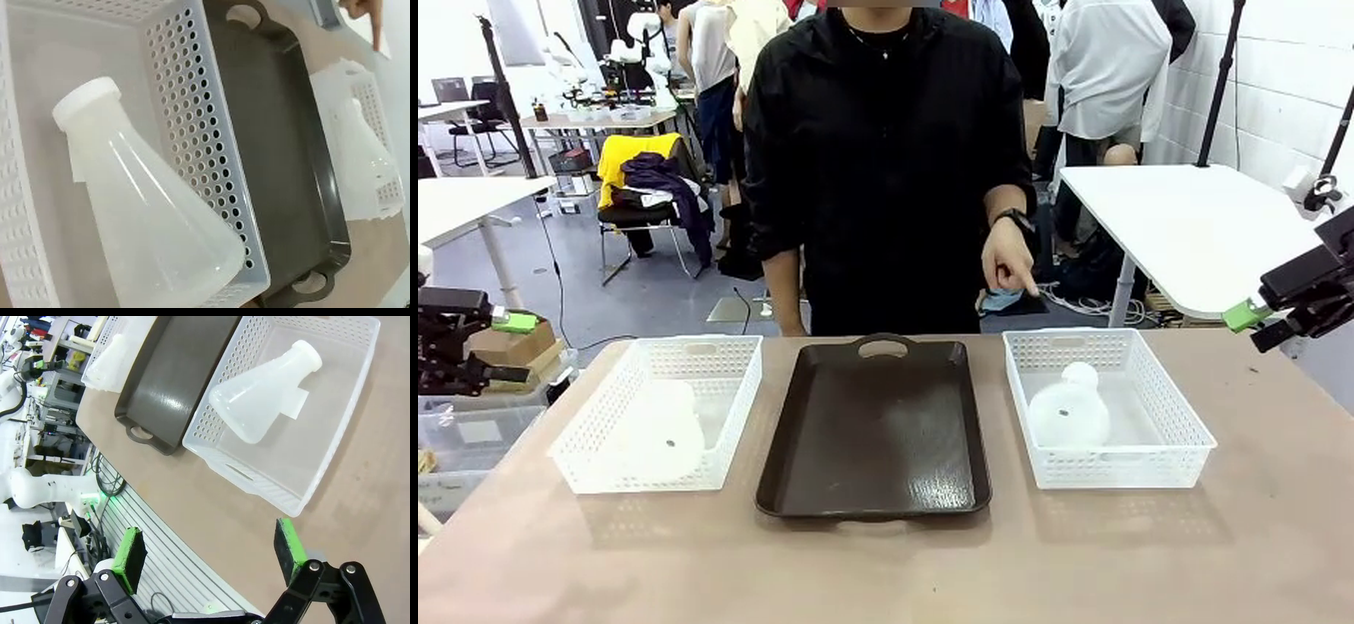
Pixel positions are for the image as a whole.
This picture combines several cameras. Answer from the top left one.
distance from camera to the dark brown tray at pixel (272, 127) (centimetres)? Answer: Around 60.4 cm.
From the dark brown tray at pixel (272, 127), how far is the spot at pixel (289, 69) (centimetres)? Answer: Around 13.8 cm.
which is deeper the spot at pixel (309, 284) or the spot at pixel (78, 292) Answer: The spot at pixel (309, 284).
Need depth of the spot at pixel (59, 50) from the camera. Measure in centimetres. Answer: Around 35.3 cm.
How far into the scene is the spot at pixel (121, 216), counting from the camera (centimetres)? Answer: Around 29.7 cm.
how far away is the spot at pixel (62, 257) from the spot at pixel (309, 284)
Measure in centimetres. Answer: Around 38.3 cm.
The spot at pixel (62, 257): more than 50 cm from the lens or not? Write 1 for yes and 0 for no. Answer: 0
